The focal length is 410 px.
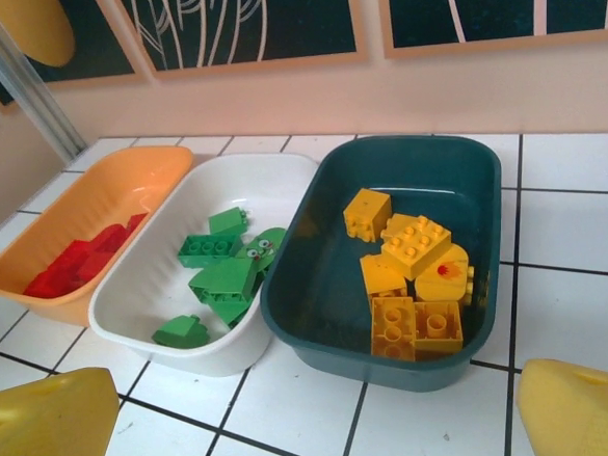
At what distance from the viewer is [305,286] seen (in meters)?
0.367

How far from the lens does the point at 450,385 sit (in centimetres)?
29.5

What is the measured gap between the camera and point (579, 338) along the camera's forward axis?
29.6cm

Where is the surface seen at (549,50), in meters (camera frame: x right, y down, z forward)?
(0.244, -0.177, 0.406)

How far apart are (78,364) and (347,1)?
1.517 ft

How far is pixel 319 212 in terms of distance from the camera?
394mm

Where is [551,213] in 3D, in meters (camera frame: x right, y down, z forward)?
(0.233, -0.014, 0.383)

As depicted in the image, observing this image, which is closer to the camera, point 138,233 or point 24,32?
point 138,233

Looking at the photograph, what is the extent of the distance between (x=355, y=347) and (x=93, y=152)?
0.620 m

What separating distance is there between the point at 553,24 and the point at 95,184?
1.804 feet

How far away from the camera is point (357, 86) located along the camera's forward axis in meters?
0.509

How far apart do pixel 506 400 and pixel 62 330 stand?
1.394 ft

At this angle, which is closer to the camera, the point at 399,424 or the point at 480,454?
the point at 480,454

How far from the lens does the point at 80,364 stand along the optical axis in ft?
1.290

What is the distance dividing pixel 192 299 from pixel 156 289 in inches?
1.60

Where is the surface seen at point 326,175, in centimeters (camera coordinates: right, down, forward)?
(2.3, -5.2, 40.6)

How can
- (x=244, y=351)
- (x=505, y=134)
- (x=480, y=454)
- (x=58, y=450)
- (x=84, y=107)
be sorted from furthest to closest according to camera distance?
(x=84, y=107), (x=505, y=134), (x=244, y=351), (x=480, y=454), (x=58, y=450)

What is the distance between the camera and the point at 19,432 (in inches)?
2.52

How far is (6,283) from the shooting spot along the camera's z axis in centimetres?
43.1

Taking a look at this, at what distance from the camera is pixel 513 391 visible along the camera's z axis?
11.07 inches

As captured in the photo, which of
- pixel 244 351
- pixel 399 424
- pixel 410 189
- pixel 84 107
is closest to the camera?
pixel 399 424

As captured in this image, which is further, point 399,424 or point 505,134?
point 505,134

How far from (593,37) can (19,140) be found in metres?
0.838
